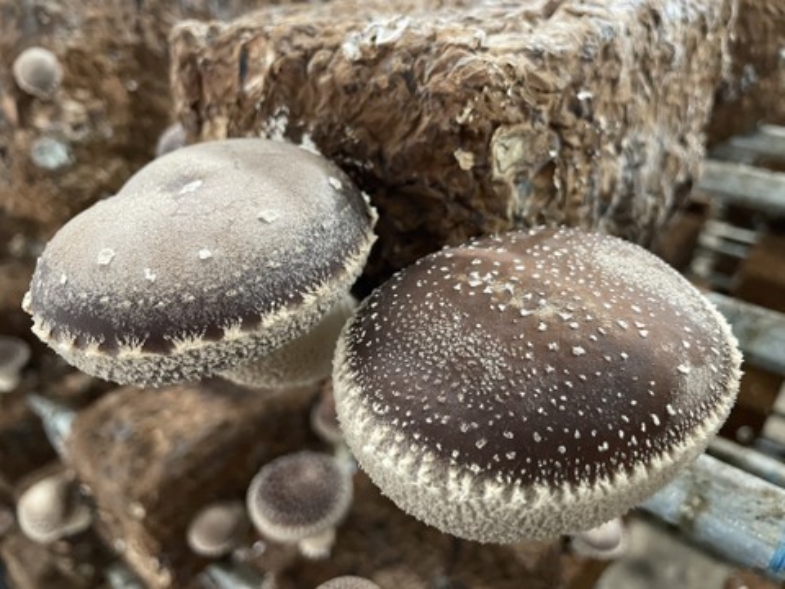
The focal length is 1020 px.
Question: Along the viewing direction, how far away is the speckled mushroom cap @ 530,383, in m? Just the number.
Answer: 0.206

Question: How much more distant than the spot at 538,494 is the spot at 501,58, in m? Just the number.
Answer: 0.039

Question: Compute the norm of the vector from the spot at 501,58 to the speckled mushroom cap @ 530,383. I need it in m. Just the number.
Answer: 0.082

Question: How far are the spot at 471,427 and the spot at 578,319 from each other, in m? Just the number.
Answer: 0.032

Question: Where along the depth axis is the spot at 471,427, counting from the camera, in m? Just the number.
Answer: 0.204

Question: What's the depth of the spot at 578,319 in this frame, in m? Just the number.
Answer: 0.212

